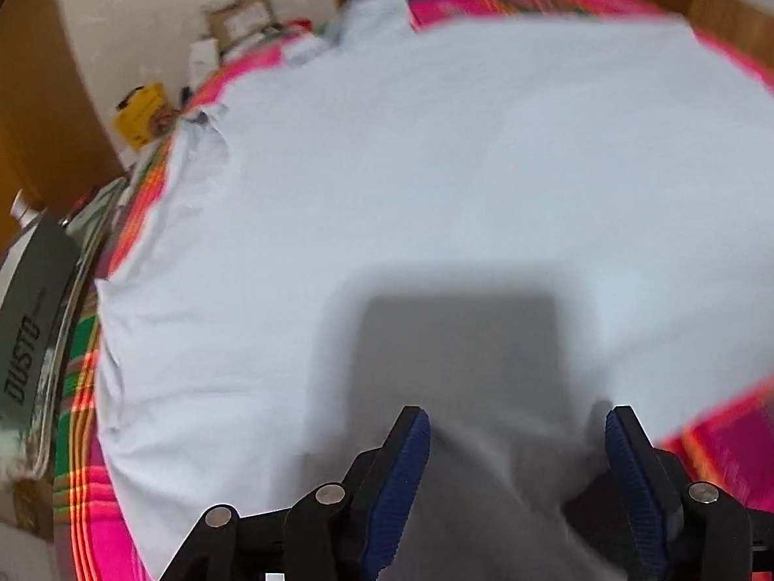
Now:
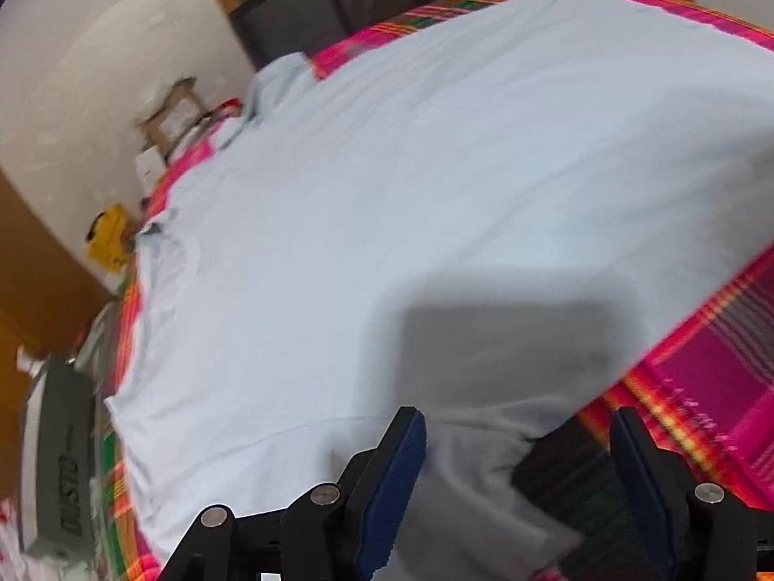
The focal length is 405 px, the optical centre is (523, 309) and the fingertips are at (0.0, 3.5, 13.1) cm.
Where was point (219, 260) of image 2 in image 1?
[259, 175]
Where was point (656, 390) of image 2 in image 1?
[706, 448]
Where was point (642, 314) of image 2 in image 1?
[699, 379]
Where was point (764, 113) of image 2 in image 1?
out of view
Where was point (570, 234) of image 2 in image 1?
[634, 283]
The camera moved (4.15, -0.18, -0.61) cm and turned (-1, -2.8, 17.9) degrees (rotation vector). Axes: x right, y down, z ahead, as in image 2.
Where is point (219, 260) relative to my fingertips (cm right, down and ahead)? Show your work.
Same point in image 1: (259, 175)
Lens distortion: too large to triangulate
Depth: about 23.6 cm
Right of the camera: about -22.5 cm
Down from the camera: about -3.7 cm
From the fingertips = (right, down, depth) - fingertips = (-22.5, -3.7, 23.6) - (0.0, 3.5, 13.1) = (-22.5, -7.2, 10.5) cm
Between the fingers? no
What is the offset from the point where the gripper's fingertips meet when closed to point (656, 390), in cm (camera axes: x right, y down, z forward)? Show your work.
Same point in image 1: (706, 448)
Lens distortion: too large to triangulate
Depth: about 13.9 cm
Right of the camera: about 4.8 cm
Down from the camera: about 2.9 cm
From the fingertips = (right, down, depth) - fingertips = (4.8, 2.9, 13.9) - (0.0, 3.5, 13.1) = (4.8, -0.6, 0.8) cm
Between the fingers? maybe
